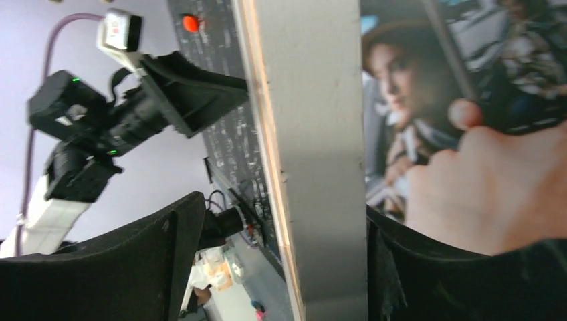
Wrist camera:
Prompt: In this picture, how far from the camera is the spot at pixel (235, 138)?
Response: 57.7 centimetres

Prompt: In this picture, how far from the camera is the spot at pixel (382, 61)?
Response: 19.7 centimetres

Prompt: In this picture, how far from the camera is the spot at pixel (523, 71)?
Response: 13.0 centimetres

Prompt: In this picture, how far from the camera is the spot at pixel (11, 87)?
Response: 64.4 centimetres

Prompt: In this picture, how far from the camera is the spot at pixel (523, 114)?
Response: 13.5 centimetres

